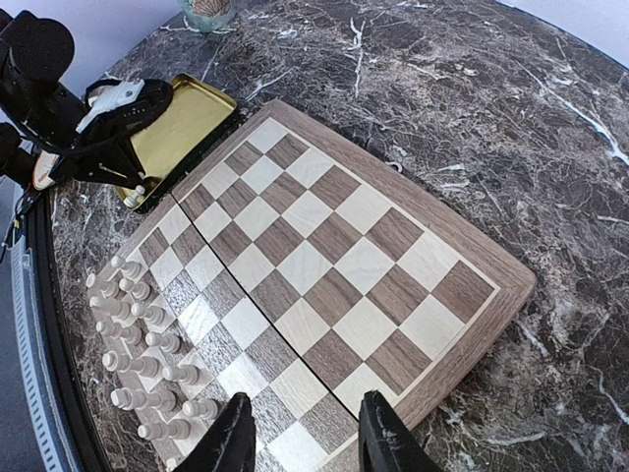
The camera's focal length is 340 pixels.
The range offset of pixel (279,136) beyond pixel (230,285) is 0.049 m.
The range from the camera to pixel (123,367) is 0.208 m.
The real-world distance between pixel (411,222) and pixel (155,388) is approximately 0.233 m.
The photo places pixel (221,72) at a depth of 0.427 m.
